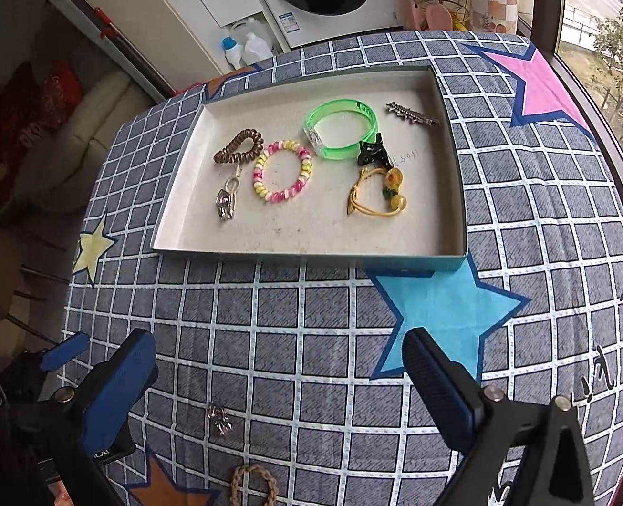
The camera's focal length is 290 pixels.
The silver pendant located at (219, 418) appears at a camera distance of 22 cm.
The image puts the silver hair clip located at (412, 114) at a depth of 26 cm.
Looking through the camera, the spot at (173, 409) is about 24 cm away.
